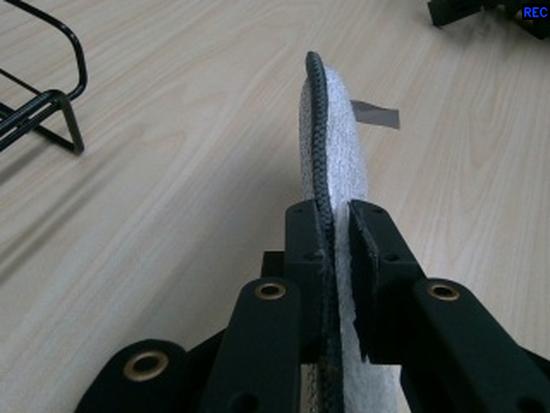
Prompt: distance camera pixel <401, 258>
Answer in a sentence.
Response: Seen from the camera, pixel <401, 258> lies at a depth of 7.6 cm.

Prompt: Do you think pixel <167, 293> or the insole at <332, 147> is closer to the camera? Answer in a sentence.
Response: When pixel <167, 293> and the insole at <332, 147> are compared by distance to the camera, the closer is the insole at <332, 147>.

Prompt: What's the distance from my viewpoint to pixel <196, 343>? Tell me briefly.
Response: Along the camera's viewing axis, pixel <196, 343> is 16.1 cm out.

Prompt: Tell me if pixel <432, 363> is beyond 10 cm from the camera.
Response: no

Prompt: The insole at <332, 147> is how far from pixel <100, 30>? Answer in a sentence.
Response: Between pixel <100, 30> and the insole at <332, 147>, the distance is 20.2 cm.

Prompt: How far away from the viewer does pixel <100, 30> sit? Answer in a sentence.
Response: The estimated depth of pixel <100, 30> from the camera is 24.4 cm.

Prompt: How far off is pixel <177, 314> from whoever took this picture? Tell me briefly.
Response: Pixel <177, 314> sits 16.5 cm from the camera.

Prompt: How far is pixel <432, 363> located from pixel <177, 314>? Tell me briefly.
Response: The estimated distance from pixel <177, 314> to pixel <432, 363> is 12.8 cm.

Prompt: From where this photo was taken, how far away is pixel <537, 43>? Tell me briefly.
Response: The distance from the camera to pixel <537, 43> is 36.3 cm.

